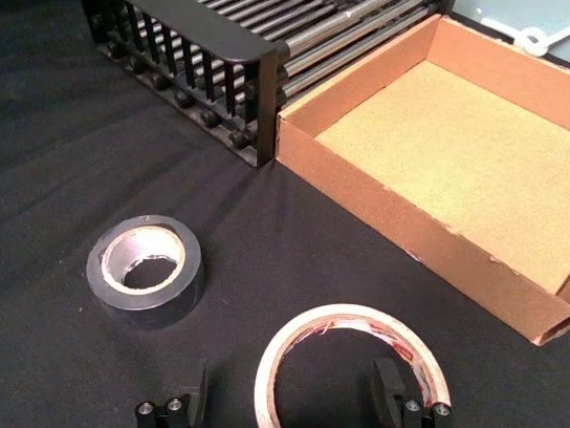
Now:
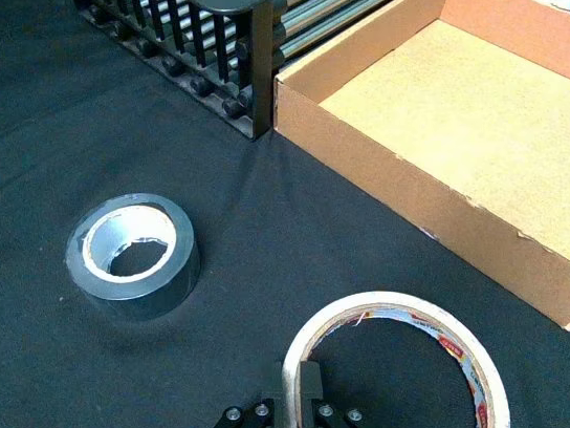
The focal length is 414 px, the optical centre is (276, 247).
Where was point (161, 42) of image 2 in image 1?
[174, 78]
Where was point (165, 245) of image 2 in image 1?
[174, 262]
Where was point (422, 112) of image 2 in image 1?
[410, 146]
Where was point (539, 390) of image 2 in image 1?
[508, 398]
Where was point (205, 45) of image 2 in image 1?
[215, 80]
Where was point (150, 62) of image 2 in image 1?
[162, 94]
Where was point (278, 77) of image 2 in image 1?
[280, 114]
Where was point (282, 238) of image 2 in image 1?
[281, 258]
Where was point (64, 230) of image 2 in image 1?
[84, 247]
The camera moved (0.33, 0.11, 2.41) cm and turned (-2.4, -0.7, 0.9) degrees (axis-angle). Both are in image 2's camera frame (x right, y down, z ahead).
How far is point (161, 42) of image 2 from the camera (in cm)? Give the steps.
Match in image 1: (174, 78)
Lens distortion: small
Without the rotation = (174, 78) rotated by (2.4, 0.7, -0.9) degrees = (175, 60)
Parallax in y = 60 − 42 = 18 px
Pixels from centre = 60 − 247 = -187 px
Depth = (focal length × move down − pixels from centre × move ahead) / parallax = (414 × 0.11 − (-187) × 2.41) / 18 = (45.54 − (-450.67)) / 18 = 496.21 / 18 = 27.6 cm
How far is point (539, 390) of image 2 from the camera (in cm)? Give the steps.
Match in image 1: (508, 398)
Lens distortion: small
Without the rotation = (508, 398) rotated by (2.4, 0.7, -0.9) degrees = (514, 376)
Parallax in x = 514 − 539 = -25 px
Pixels from centre = 514 − 276 = 238 px
Depth = (focal length × move right − pixels from centre × move ahead) / parallax = (414 × 0.33 − 238 × 2.41) / (-25) = (136.62 − 573.58) / (-25) = -436.96 / (-25) = 17.5 cm
